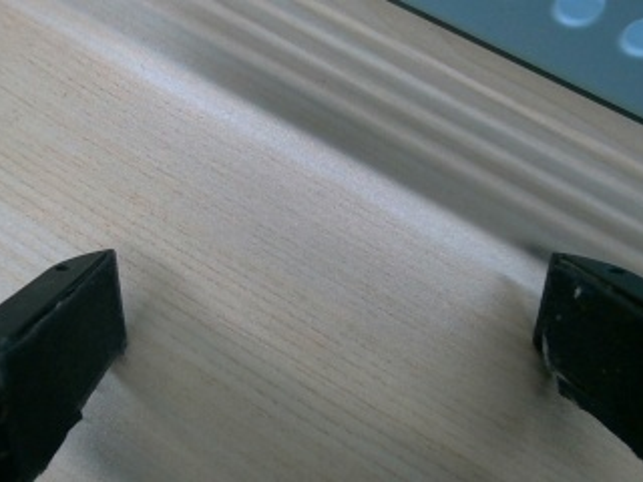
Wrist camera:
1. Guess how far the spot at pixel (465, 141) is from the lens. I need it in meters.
0.111
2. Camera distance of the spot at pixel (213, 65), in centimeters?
11.2
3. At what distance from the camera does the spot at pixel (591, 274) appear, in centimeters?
7.8
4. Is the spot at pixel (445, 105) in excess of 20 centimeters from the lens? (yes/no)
No.
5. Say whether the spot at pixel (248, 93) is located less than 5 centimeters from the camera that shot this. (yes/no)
No.
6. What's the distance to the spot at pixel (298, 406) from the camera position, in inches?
3.7
